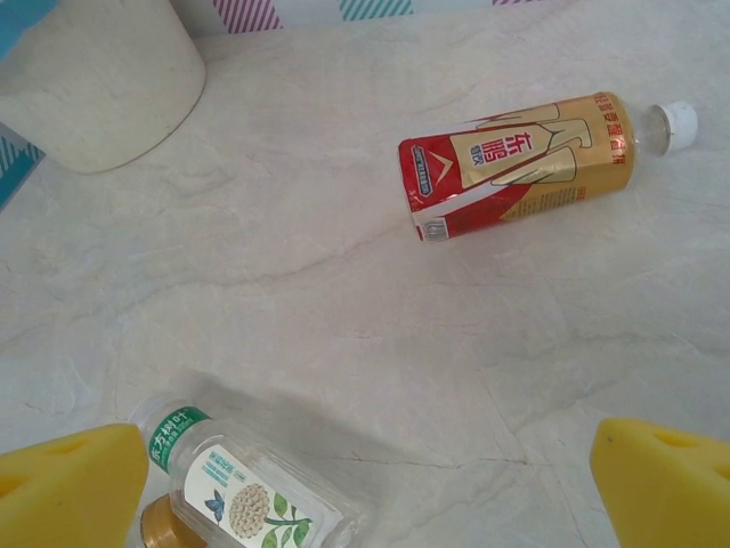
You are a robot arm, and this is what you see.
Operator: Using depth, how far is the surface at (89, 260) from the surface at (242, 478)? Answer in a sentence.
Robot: I'd say 326 millimeters.
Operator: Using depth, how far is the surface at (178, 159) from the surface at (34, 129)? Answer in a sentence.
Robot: I'd say 141 millimeters.
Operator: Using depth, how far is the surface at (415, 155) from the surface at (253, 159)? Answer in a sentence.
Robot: I'd say 214 millimeters.
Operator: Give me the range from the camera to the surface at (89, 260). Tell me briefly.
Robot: Depth: 447 millimeters.
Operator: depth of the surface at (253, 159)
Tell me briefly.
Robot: 447 millimeters.
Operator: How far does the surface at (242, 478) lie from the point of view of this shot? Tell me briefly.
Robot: Estimated at 230 millimeters.
